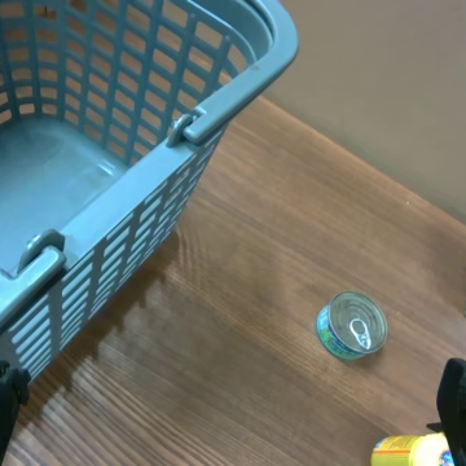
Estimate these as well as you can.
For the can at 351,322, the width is 8 cm.
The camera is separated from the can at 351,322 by 48 cm.
